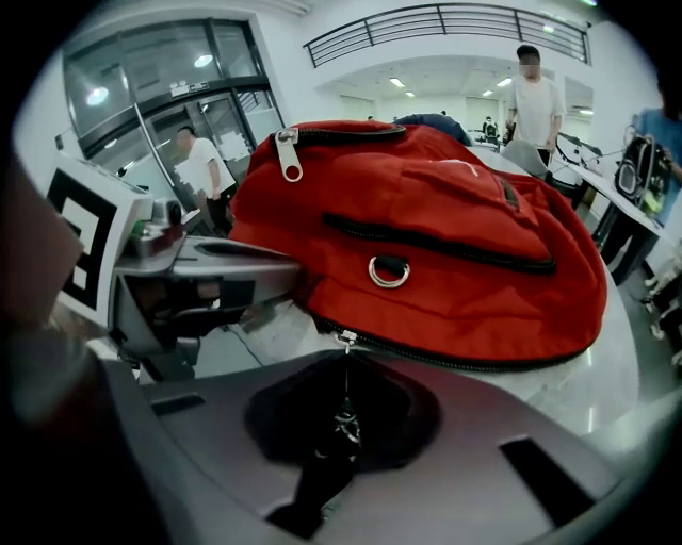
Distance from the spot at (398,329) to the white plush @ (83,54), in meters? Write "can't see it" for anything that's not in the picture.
can't see it
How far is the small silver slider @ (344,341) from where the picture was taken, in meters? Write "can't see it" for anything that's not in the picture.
0.124
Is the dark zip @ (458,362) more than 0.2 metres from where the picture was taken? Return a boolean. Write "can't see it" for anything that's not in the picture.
False
